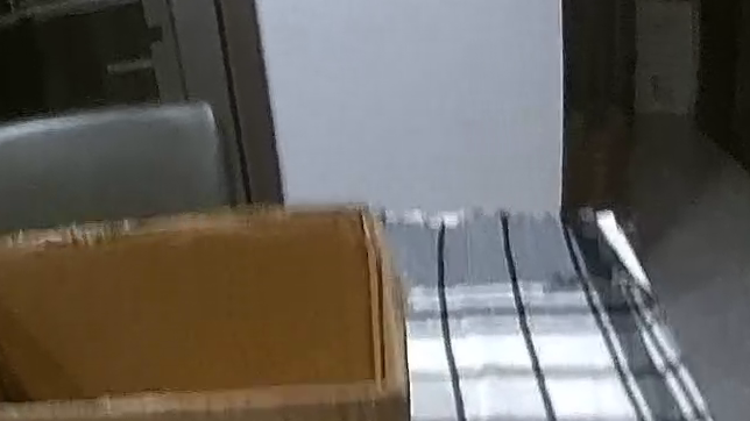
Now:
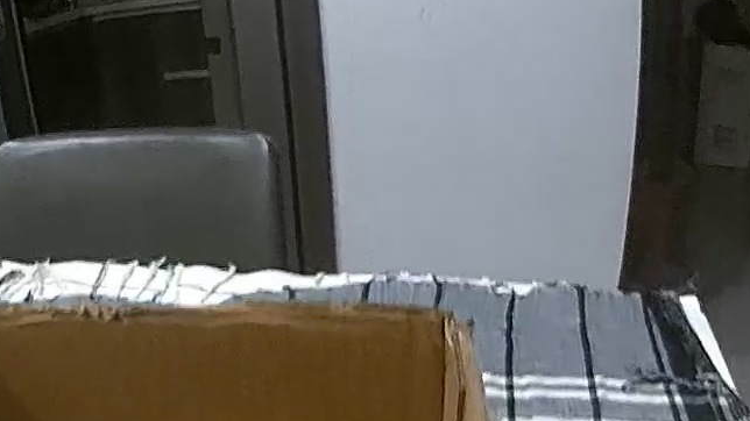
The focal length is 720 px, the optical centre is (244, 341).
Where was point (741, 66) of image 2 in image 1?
[674, 16]
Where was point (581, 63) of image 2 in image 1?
[506, 22]
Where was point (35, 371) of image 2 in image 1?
[32, 295]
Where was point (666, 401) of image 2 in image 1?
[586, 303]
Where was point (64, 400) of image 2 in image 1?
[58, 318]
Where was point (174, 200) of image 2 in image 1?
[131, 170]
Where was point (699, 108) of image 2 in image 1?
[635, 61]
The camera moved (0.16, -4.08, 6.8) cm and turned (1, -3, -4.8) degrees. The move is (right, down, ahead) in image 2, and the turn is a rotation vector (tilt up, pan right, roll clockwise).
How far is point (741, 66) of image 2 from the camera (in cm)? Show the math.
In image 1: (674, 16)
Lens distortion: too large to triangulate
Estimated depth ~ 247.1 cm
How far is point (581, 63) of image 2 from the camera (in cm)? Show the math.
In image 1: (506, 22)
Lens distortion: too large to triangulate
Estimated depth ~ 111.5 cm
